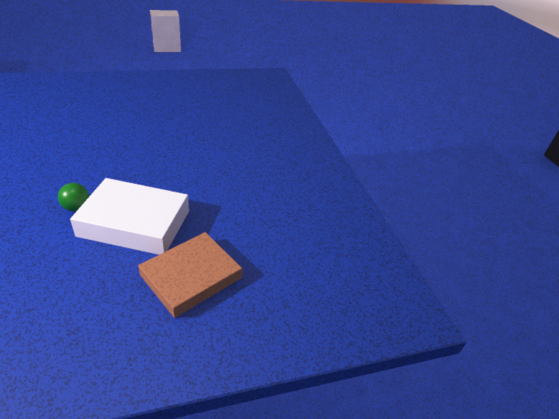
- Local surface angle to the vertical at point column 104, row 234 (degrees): 0
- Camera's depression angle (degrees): 41
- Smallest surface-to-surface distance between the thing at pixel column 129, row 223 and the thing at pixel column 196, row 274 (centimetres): 1
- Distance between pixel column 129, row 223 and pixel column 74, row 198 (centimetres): 10
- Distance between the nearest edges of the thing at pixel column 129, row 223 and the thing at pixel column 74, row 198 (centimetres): 1
